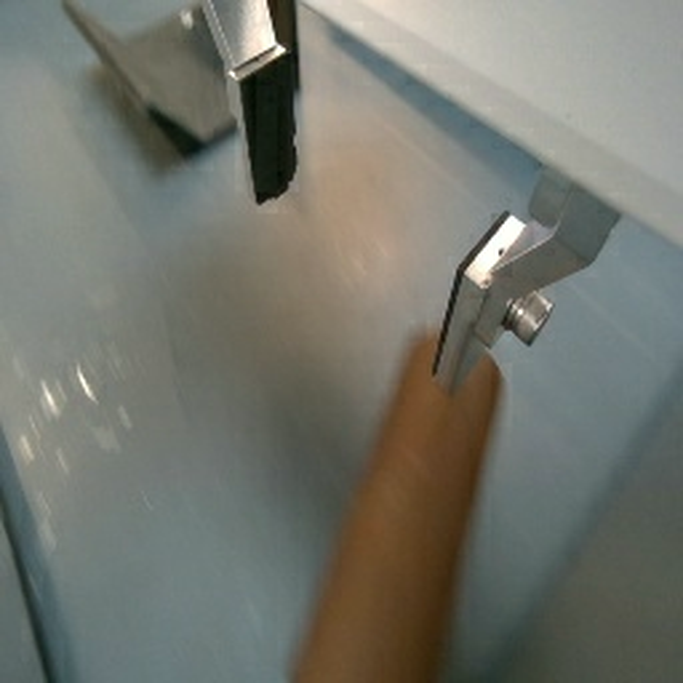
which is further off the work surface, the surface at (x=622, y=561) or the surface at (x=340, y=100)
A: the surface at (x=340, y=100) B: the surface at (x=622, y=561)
B
